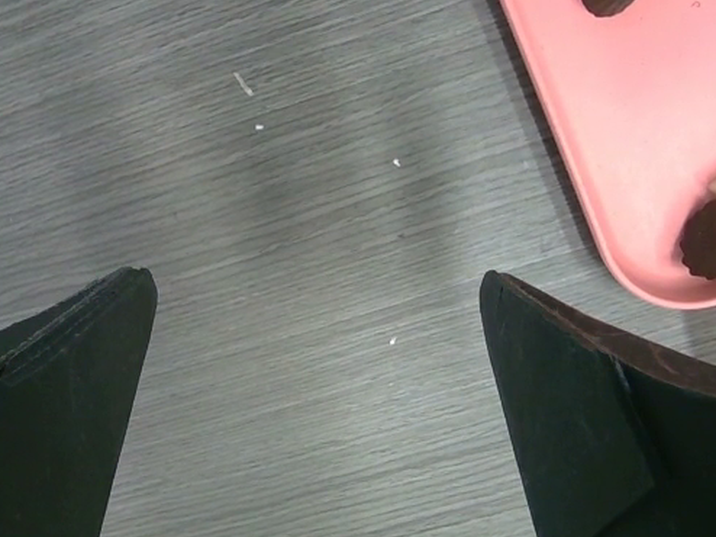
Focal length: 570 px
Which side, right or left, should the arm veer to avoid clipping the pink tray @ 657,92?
left
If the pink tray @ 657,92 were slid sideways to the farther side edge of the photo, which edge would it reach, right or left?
left
